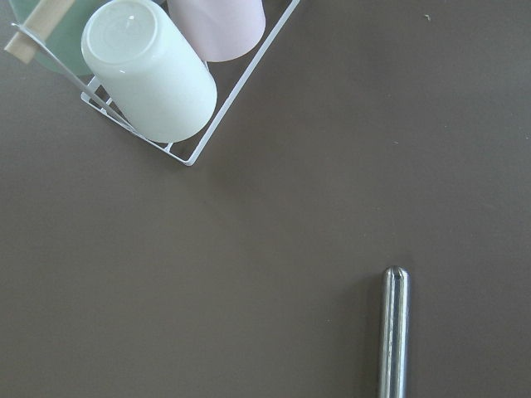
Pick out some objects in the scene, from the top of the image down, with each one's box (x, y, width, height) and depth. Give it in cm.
1. white cup: [81, 0, 136, 143]; 23.5 cm
2. light green cup: [9, 0, 100, 75]; 27.4 cm
3. pink cup: [168, 0, 98, 61]; 27.8 cm
4. white wire dish rack: [12, 0, 288, 166]; 29.1 cm
5. silver metal rod: [11, 22, 124, 111]; 25.7 cm
6. silver metal rod: [378, 266, 32, 132]; 33.9 cm

